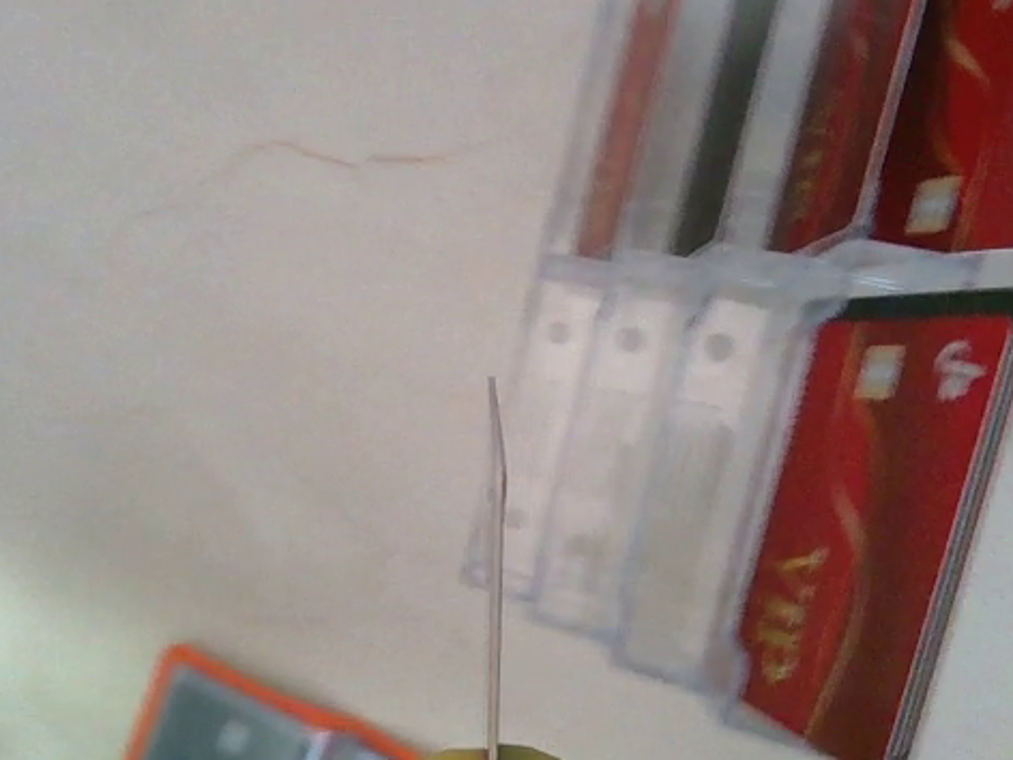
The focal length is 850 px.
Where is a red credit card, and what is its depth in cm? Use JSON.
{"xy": [908, 387], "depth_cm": 16.3}
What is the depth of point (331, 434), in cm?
29.1
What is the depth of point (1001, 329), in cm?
14.6
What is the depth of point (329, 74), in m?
0.287
